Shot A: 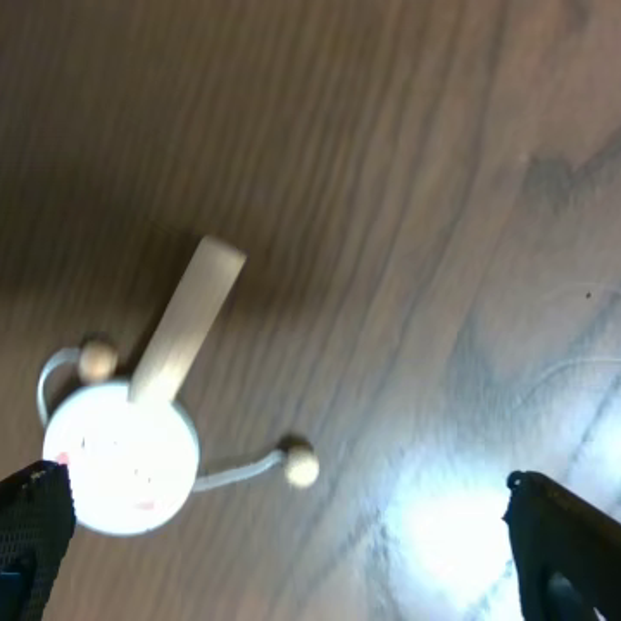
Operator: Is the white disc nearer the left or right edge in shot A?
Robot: left
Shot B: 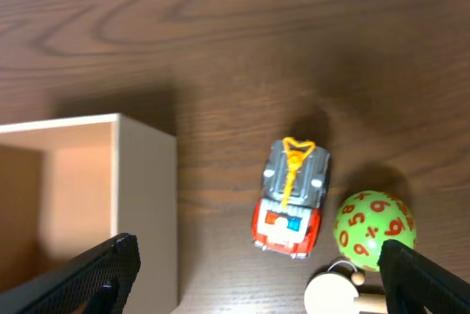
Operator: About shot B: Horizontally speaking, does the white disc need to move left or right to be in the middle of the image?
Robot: left
